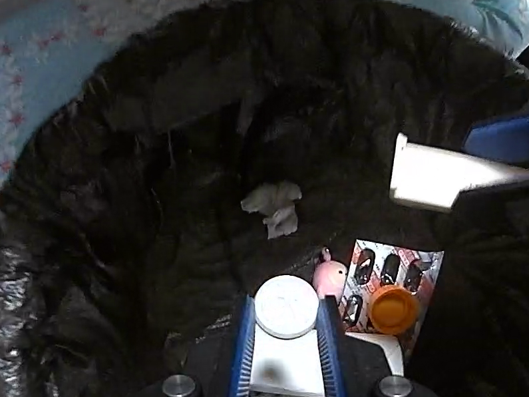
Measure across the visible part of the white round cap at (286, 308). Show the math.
Actual size ≈ 2.0 cm
Edges: (286, 275), (286, 338)
Apparent size = 338 − 275 = 63 px
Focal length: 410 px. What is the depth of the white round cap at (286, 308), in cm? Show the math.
Distance = focal length × actual size ÷ apparent size = 410 × 2.0 ÷ 63 = 13.0 cm
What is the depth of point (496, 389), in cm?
17.9
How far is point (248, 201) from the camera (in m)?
0.259
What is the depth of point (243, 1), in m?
0.114
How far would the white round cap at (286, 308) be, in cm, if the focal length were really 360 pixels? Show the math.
Distance = focal length × actual size ÷ apparent size = 360 × 2.0 ÷ 63 = 11.4 cm
